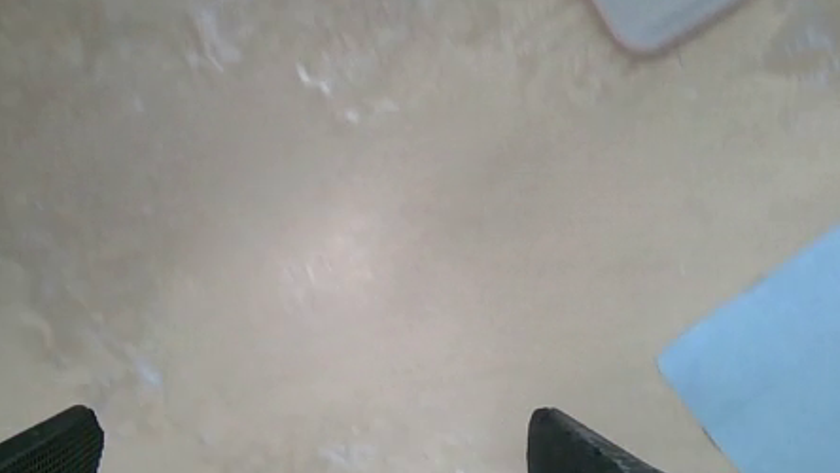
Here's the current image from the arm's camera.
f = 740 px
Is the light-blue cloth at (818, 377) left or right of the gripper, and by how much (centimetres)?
22.0 centimetres right.
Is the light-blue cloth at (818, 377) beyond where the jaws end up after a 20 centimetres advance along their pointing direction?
No.
